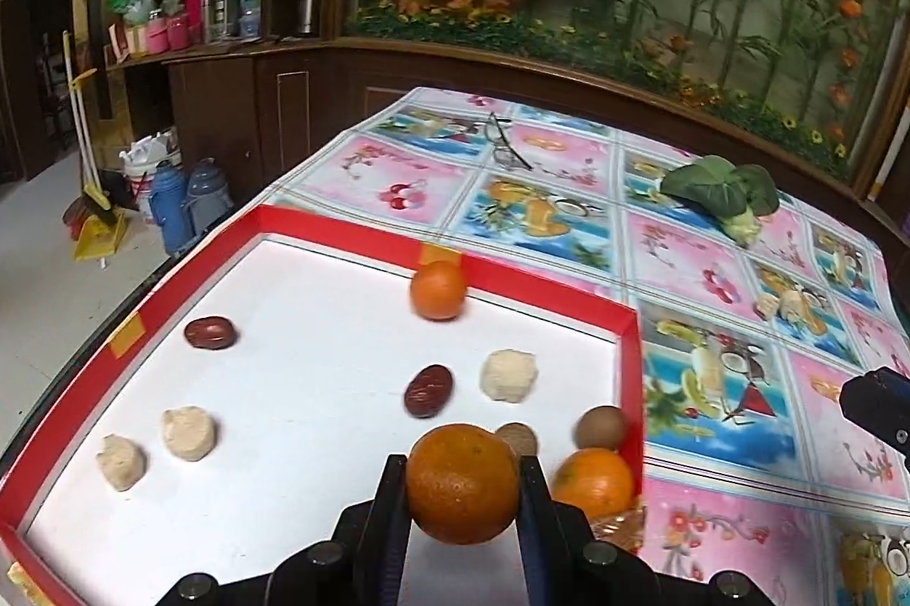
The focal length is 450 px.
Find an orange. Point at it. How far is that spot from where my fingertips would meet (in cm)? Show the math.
Where the fingertips would meet: at (462, 469), depth ≈ 13.1 cm
Orange: at (462, 484), depth ≈ 9.8 cm
Ahead = object depth - fingertip depth = 9.8 - 13.1 = -3.3 cm
Right of the fingertips ≈ 0.0 cm
Down from the fingertips ≈ -0.5 cm
Straight-line distance = sqrt(ahead^2 + right^2 + down^2) = sqrt((-3.3)^2 + 0.0^2 + (-0.5)^2) = 3.3 cm
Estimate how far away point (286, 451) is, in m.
0.176
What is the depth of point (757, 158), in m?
0.964
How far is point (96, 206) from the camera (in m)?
1.314
